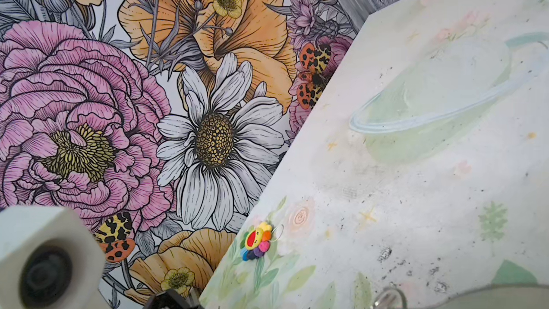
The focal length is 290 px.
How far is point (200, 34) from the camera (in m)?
0.568
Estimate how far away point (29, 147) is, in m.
0.479
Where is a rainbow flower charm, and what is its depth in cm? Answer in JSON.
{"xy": [257, 239], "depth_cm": 50.4}
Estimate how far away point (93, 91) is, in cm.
50.4
